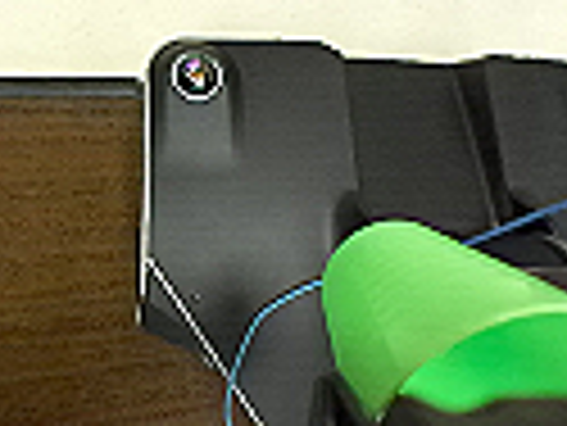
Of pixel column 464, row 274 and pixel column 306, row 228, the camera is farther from pixel column 306, row 228.
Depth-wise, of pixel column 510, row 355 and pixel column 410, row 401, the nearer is pixel column 410, row 401.
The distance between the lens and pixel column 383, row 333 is 0.123 meters.
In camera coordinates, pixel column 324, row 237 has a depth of 0.435 meters.
